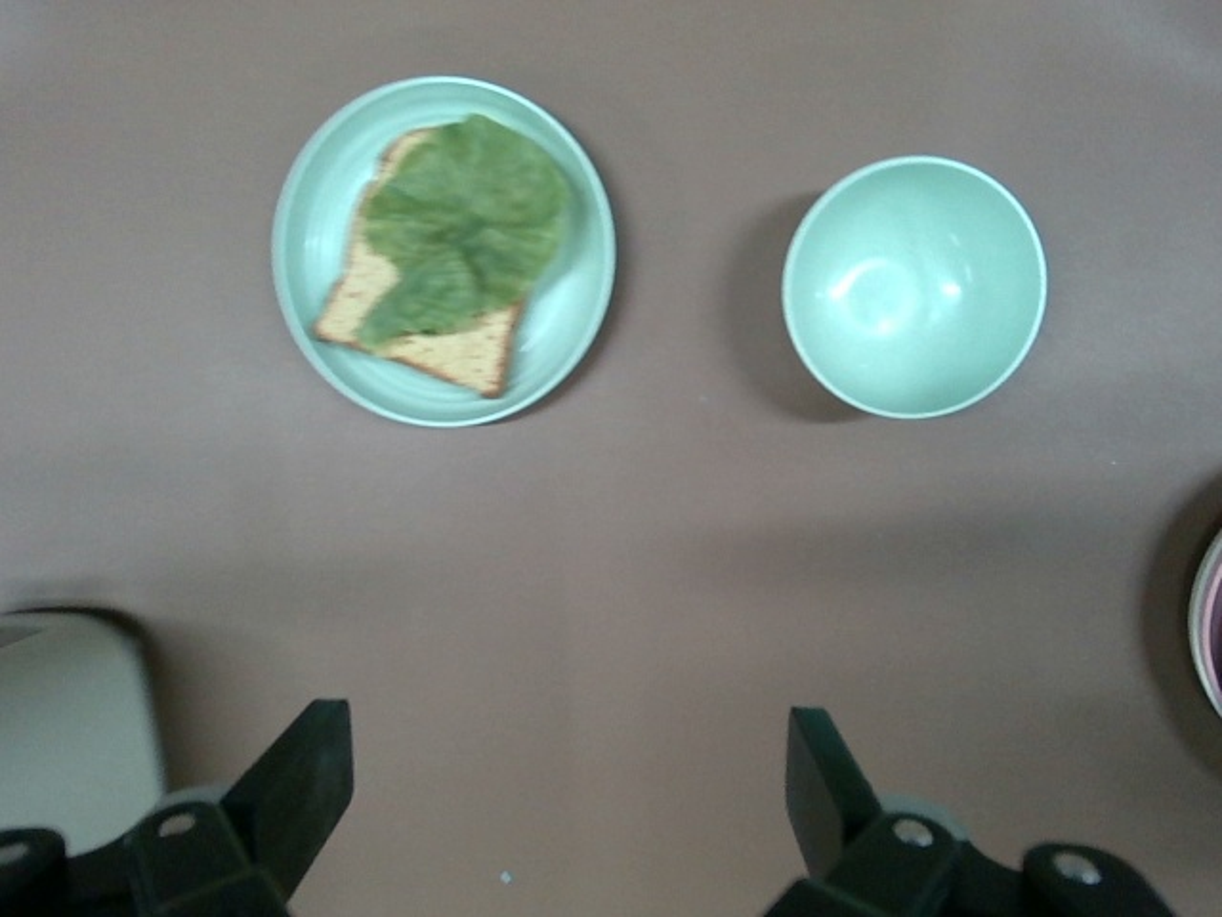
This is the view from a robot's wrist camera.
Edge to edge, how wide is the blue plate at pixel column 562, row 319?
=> The breadth of the blue plate at pixel column 562, row 319 is about 201 mm.
